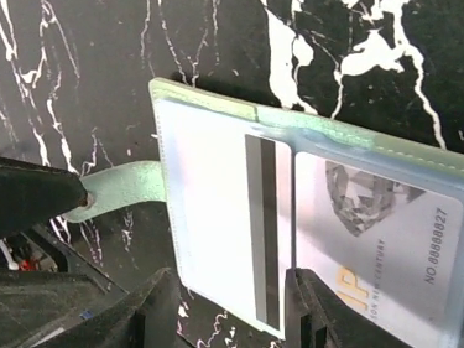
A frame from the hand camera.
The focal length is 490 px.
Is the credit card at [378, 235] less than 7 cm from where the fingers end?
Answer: yes
